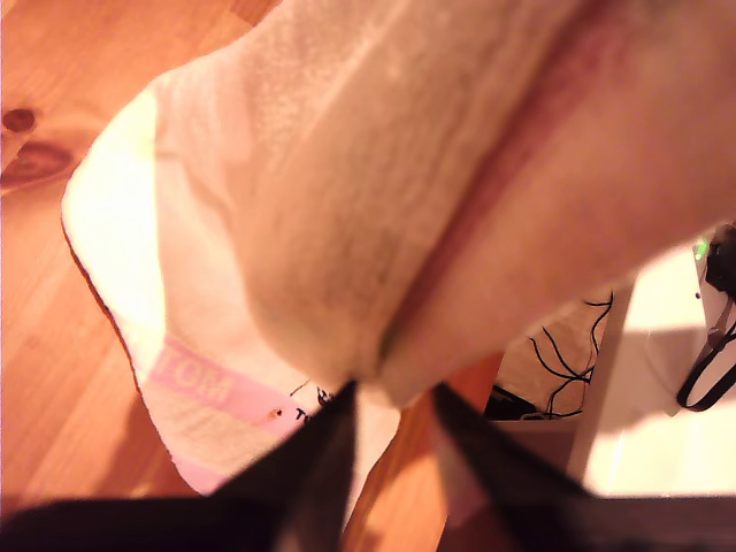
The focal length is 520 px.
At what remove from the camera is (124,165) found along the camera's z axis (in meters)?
0.294

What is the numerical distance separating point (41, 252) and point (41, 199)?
0.095ft

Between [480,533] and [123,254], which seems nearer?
[480,533]

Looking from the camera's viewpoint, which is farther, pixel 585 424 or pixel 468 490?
pixel 585 424

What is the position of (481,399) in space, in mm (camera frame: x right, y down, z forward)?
(69, 78, 361)

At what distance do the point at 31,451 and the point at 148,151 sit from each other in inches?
6.70

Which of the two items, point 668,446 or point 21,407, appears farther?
point 668,446

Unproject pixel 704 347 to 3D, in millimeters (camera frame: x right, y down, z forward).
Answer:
(267, 51, 432)

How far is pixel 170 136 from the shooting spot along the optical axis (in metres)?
0.302

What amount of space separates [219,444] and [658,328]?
1.126ft

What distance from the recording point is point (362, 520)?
0.315m

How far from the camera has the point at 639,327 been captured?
0.415 meters

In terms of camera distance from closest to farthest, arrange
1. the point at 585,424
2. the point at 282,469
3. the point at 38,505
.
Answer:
the point at 282,469
the point at 38,505
the point at 585,424

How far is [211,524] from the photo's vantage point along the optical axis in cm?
5.5

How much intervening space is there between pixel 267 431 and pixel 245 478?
0.225 meters

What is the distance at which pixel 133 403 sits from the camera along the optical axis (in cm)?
27.9

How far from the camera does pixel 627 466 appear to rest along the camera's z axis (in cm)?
38.8

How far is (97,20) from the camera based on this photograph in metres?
0.306

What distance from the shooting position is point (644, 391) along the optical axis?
405mm

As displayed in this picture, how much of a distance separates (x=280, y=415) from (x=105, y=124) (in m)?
0.195

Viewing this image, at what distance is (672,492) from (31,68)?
51.2 centimetres

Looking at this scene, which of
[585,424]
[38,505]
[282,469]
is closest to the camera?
[282,469]

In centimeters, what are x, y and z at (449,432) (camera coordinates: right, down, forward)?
(1.4, 3.0, 10.6)
